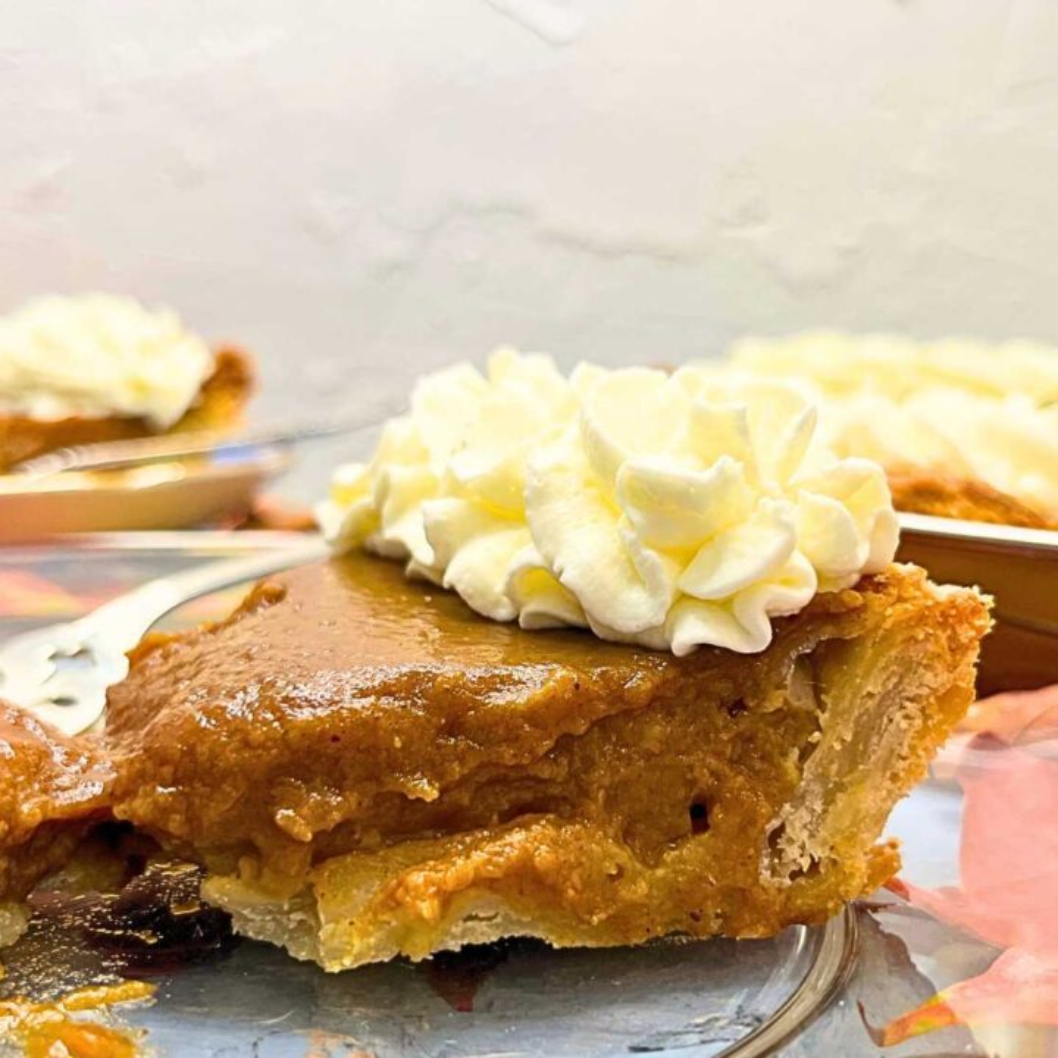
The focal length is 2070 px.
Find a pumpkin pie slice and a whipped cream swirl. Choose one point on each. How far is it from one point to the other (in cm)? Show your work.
Pumpkin pie slice: pixel (526, 767), depth: about 23.4 cm
Whipped cream swirl: pixel (619, 500), depth: about 24.7 cm
Gap across the image: about 3.2 cm
Depth gap = 24.7 - 23.4 = 1.3 cm
Straight-line distance = sqrt(gap across the image^2 + depth gap^2) = sqrt(3.2^2 + 1.3^2) = 3.5 cm
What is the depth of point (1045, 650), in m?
0.295
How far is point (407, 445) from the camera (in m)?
0.292
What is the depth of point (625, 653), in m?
0.240
